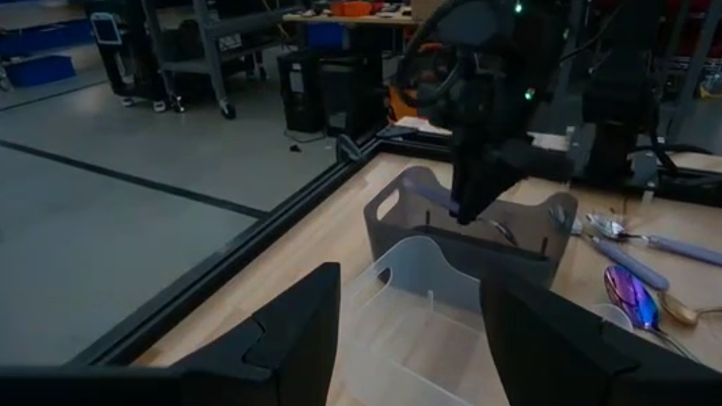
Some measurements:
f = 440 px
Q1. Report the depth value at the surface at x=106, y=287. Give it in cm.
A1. Depth: 186.9 cm.

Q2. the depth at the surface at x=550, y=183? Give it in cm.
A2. The camera is 65.1 cm from the surface at x=550, y=183.

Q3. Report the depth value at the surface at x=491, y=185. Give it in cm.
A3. 41.0 cm from the camera.

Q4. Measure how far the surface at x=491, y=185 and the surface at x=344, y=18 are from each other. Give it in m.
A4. Roughly 2.922 m.

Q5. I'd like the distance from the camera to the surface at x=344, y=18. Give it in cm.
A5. Depth: 304.0 cm.

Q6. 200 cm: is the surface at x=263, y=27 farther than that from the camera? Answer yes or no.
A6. Yes.

